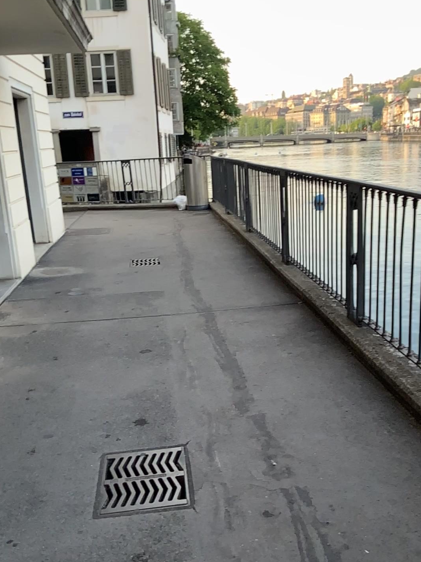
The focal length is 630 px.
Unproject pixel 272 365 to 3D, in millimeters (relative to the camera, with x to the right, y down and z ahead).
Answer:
(407, 557, 4120)

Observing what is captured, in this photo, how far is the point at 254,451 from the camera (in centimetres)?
302

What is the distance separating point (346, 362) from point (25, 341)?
2424mm

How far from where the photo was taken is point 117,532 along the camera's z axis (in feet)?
8.05

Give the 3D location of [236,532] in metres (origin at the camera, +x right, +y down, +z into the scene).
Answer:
(0.10, 0.97, 2.40)

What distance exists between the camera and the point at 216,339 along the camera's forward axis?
15.4 ft

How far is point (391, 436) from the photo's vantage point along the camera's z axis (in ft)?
10.1

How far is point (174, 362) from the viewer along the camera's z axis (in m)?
4.25

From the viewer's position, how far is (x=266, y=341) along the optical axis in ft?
15.0

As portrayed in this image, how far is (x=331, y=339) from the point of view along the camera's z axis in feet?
15.4

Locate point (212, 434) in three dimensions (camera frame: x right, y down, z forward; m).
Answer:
(0.01, 0.79, 3.23)

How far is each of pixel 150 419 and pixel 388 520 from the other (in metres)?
1.48

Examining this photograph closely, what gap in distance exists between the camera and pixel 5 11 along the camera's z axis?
188 inches

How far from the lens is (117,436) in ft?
10.7
